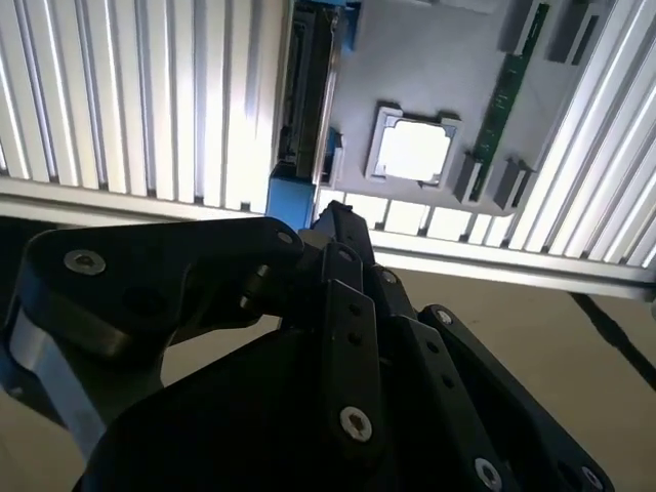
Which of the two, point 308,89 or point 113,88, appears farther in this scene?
point 113,88

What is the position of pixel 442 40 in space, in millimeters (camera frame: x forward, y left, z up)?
(282, -81, 142)

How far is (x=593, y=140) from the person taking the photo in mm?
321

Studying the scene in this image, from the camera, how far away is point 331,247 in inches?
4.82

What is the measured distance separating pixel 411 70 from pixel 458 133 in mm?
59

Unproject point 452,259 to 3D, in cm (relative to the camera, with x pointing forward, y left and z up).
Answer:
(38.3, -11.9, -1.5)

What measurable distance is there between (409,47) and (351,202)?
0.13m

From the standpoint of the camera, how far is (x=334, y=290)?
0.320ft

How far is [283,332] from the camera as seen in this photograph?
8.9cm

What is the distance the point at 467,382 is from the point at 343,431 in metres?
0.05

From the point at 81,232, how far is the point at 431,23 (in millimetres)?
275

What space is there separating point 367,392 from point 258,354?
2.2 centimetres

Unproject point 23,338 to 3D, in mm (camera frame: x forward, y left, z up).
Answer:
(72, 54, -17)

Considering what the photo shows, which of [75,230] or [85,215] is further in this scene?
[85,215]

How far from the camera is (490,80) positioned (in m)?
0.29

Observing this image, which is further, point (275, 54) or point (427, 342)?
point (275, 54)

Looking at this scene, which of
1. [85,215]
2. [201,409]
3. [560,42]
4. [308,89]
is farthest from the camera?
[85,215]

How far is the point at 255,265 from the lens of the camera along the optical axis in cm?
10.4

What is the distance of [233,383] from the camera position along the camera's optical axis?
7.1 centimetres

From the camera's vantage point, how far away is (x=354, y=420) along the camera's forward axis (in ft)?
0.22

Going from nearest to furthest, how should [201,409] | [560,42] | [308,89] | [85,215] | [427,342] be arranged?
[201,409] < [427,342] < [308,89] < [560,42] < [85,215]

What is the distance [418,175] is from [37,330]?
28.6 centimetres

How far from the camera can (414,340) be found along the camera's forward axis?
93 millimetres
